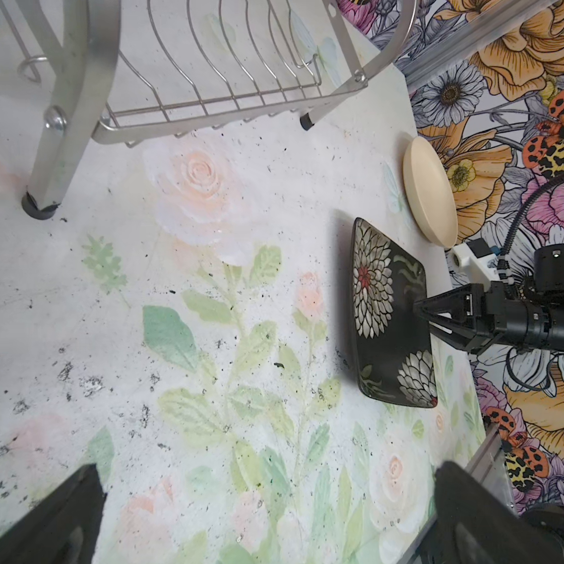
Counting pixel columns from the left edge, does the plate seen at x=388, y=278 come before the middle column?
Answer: No
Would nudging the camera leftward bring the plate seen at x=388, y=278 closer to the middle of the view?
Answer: No
